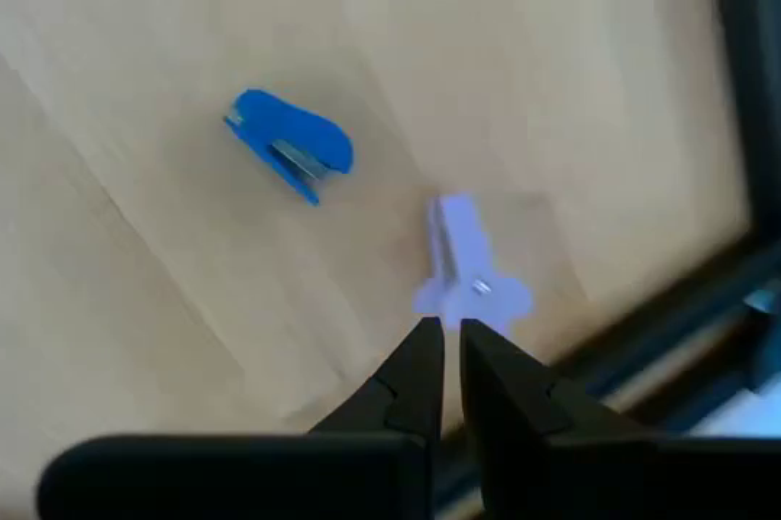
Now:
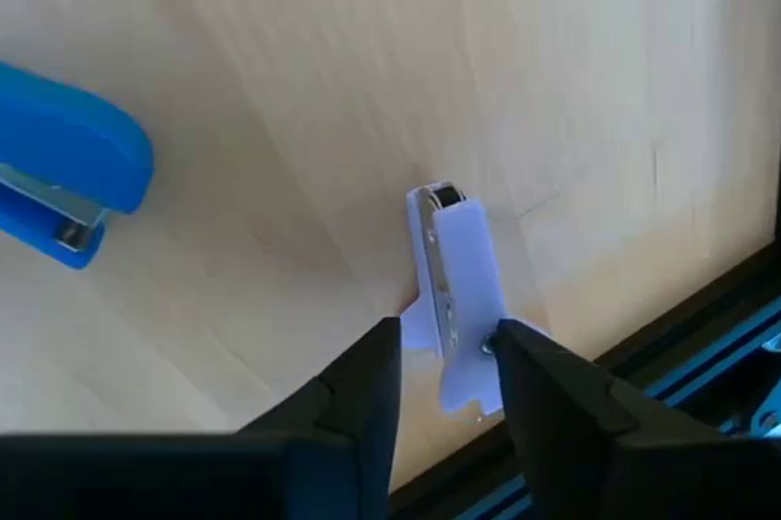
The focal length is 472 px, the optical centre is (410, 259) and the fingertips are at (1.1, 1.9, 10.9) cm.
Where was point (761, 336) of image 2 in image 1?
[751, 299]
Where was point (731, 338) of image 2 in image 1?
[725, 297]
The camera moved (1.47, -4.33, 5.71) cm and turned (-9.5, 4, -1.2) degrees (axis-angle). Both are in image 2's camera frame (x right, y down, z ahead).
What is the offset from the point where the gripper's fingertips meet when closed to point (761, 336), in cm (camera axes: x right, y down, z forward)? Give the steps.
Match in image 1: (751, 299)
Lens distortion: small
Without the rotation = (751, 299) rotated by (9.5, -4, 1.2) degrees = (703, 227)
Parallax in y = 227 - 336 = -109 px
Pixels from centre = 227 - 259 = -32 px
Depth = (focal length · move down - pixels from centre · move ahead) / parallax = (472 · (-4.33) - (-32) · 5.71) / (-109) = (-2043.76 - (-182.72)) / (-109) = -1861.04 / (-109) = 17.1 cm
Right of the camera ≈ 12.9 cm
Down from the camera ≈ 2.9 cm
Offset = (right, down, depth) - fingertips = (12.9, 2.9, 17.1) - (1.1, 1.9, 10.9) = (11.8, 1.0, 6.2) cm
Between the fingers? no
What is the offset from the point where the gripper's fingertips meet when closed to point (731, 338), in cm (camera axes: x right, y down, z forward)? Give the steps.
Match in image 1: (725, 297)
Lens distortion: small
Without the rotation = (725, 297) rotated by (9.5, -4, 1.2) degrees = (679, 225)
Parallax in y = 225 - 338 = -113 px
Pixels from centre = 225 - 259 = -34 px
Depth = (focal length · move down - pixels from centre · move ahead) / parallax = (472 · (-4.33) - (-34) · 5.71) / (-113) = (-2043.76 - (-194.14)) / (-113) = -1849.62 / (-113) = 16.4 cm
Right of the camera ≈ 11.3 cm
Down from the camera ≈ 2.8 cm
Offset = (right, down, depth) - fingertips = (11.3, 2.8, 16.4) - (1.1, 1.9, 10.9) = (10.2, 0.9, 5.5) cm
Between the fingers? no
